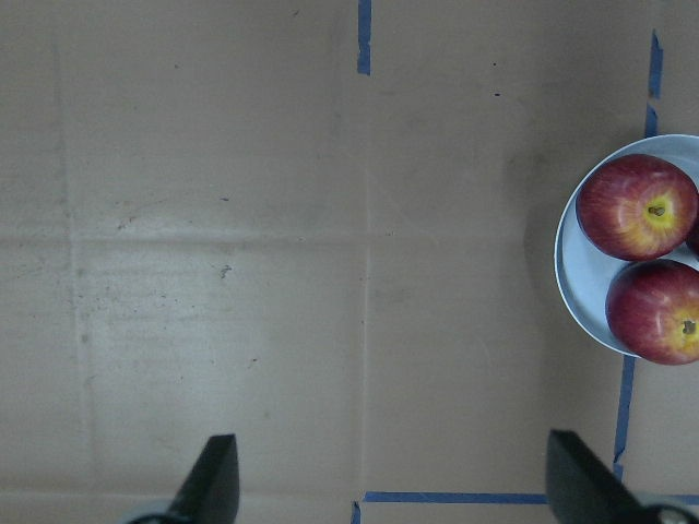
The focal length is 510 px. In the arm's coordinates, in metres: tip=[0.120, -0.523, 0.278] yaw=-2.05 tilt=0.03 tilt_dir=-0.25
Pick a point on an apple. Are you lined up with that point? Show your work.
Apple: at (637, 206)
Going straight down, the gripper lands at: (369, 304)
Error right in the picture: about 0.187 m
Error up in the picture: about 0.077 m
Picture right, in the arm's axes = (cos(yaw), sin(yaw)) = (cos(-2.05), sin(-2.05)) = (-0.461, -0.887)
Picture up, in the arm's axes = (-sin(yaw), cos(yaw)) = (0.887, -0.461)
Move = error right * picture right + error up * picture up = 0.187 * (-0.461, -0.887) + 0.077 * (0.887, -0.461) = (-0.018, -0.201) m
New position = tip + move = (0.120, -0.523) + (-0.018, -0.201) = (0.102, -0.724) m
Length of the move = sqrt((-0.018)^2 + (-0.201)^2) = 0.202 m
Lined up (within 0.02 m)? 0.202 >= 0.02, so no
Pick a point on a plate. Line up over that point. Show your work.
Plate: at (585, 272)
Going straight down, the gripper lands at: (369, 304)
Error right in the picture: about 0.180 m
Error up in the picture: about 0.025 m
Picture right, in the arm's axes = (cos(yaw), sin(yaw)) = (cos(-2.05), sin(-2.05)) = (-0.461, -0.887)
Picture up, in the arm's axes = (-sin(yaw), cos(yaw)) = (0.887, -0.461)
Move = error right * picture right + error up * picture up = 0.180 * (-0.461, -0.887) + 0.025 * (0.887, -0.461) = (-0.061, -0.171) m
New position = tip + move = (0.120, -0.523) + (-0.061, -0.171) = (0.059, -0.694) m
Length of the move = sqrt((-0.061)^2 + (-0.171)^2) = 0.182 m
Lined up already (within 0.02 m)? 0.182 >= 0.02, so no
